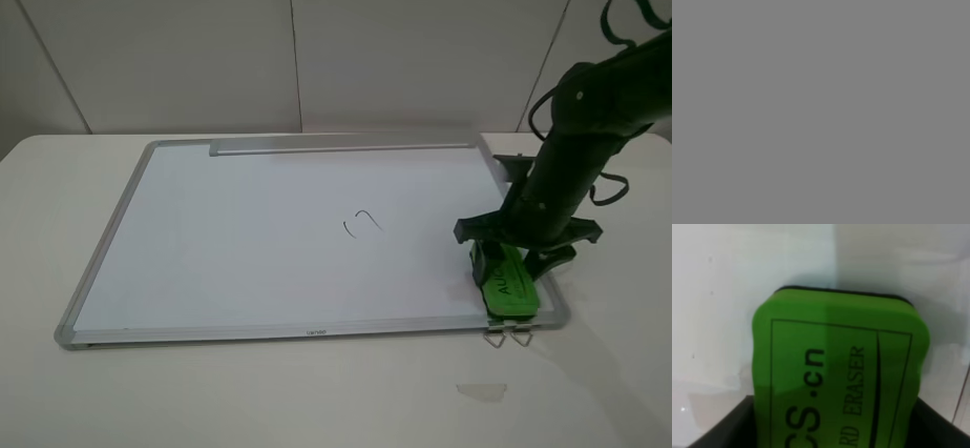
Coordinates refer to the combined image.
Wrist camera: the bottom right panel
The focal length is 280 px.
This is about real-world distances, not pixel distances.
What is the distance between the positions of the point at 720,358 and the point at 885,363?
82mm

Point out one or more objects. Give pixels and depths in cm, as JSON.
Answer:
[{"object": "eraser", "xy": [839, 369], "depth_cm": 9.6}]

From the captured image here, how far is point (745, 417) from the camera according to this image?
9.7cm

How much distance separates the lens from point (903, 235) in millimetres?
105

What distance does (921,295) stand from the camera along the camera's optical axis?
0.114 metres

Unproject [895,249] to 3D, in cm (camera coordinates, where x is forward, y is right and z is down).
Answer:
(10.7, 2.8, -3.3)

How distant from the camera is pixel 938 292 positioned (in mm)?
113

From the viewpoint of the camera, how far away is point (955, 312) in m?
0.117

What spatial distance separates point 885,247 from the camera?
10.7 centimetres

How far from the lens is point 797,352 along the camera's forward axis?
3.73 inches

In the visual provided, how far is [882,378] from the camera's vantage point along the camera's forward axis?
9.6 centimetres

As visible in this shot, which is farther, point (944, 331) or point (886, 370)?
point (944, 331)

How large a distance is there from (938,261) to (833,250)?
0.040 meters

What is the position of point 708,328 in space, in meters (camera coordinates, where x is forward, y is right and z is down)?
(0.130, -0.051, -0.004)

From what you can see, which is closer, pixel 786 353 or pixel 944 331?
pixel 786 353

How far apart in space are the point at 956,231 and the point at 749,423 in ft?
0.330

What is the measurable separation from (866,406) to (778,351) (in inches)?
1.41
